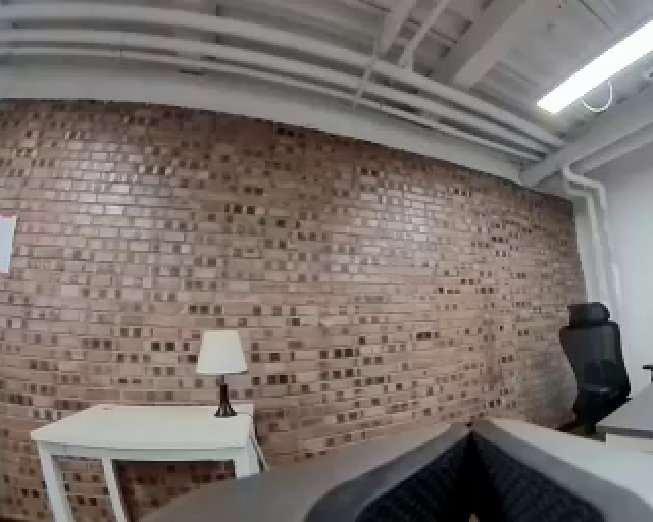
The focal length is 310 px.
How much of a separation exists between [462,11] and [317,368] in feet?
7.09

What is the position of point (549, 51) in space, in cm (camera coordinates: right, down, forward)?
(132.4, -145.1, 143.8)

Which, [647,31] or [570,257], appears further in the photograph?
[570,257]

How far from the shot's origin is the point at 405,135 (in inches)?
80.82

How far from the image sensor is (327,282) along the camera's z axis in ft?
5.69

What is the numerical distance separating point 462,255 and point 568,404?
1652 millimetres

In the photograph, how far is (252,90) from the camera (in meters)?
1.86

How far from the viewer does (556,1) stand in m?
0.94

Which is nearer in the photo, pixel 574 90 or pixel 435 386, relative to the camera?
pixel 574 90

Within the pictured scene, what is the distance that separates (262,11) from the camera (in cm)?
163.6

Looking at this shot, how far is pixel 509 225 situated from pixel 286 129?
1754 millimetres

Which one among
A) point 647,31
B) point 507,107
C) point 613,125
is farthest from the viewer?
point 507,107

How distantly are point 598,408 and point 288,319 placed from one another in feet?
5.87

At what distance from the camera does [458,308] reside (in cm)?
185.9

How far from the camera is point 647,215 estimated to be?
5.182 ft

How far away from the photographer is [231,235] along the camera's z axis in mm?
1684

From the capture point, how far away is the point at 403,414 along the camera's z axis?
1.64 metres

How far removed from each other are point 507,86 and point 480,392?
89.37 inches

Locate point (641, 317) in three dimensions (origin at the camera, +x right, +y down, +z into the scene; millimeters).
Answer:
(2501, 474, 1595)

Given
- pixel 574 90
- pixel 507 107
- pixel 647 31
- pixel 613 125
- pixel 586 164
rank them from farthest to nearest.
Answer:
pixel 507 107 → pixel 586 164 → pixel 613 125 → pixel 574 90 → pixel 647 31

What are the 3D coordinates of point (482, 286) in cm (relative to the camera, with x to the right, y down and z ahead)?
(106.2, 17.9, 193.6)

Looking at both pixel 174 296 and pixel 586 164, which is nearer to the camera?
pixel 174 296

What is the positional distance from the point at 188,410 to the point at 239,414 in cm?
25.3
